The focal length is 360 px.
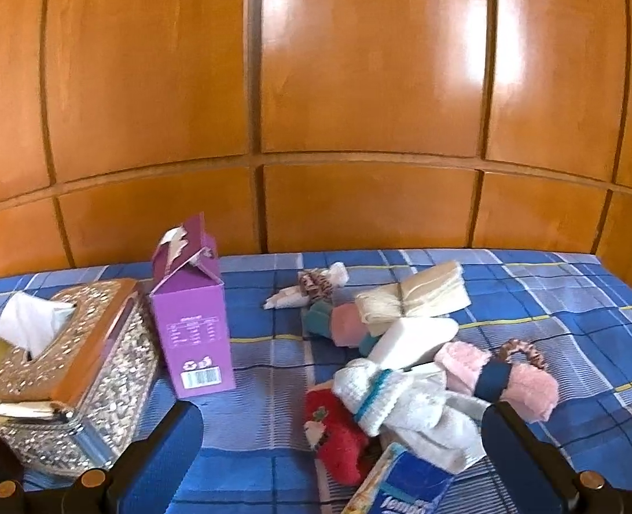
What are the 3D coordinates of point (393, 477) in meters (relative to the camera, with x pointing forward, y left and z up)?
(0.196, -0.050, -0.144)

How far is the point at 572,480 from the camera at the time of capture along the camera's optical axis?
0.172 ft

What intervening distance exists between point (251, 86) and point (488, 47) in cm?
40.1

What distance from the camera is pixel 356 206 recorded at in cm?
60.1

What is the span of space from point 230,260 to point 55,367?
0.389 metres

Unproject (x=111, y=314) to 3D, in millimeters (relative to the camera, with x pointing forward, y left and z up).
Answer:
(253, 168, -42)

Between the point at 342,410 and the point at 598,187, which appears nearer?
the point at 342,410

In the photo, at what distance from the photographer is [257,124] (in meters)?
0.525

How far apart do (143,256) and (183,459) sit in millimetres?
574

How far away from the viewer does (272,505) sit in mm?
207

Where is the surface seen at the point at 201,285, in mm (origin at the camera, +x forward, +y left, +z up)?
(267, 90, -21)

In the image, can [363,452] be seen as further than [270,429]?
No

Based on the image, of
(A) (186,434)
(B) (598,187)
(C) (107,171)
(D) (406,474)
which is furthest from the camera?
(B) (598,187)

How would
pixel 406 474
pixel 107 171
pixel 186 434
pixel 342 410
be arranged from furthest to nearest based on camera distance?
pixel 107 171, pixel 342 410, pixel 406 474, pixel 186 434

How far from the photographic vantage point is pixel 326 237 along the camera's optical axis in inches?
24.40

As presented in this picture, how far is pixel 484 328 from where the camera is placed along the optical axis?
1.355ft

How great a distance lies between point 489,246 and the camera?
661 mm

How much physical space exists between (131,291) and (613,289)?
76.0 cm

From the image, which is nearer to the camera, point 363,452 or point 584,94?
point 363,452

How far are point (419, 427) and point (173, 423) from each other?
0.610 feet

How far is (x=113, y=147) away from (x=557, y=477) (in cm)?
63.8

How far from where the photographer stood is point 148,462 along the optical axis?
0.231ft

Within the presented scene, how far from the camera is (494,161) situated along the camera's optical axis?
58.3 centimetres
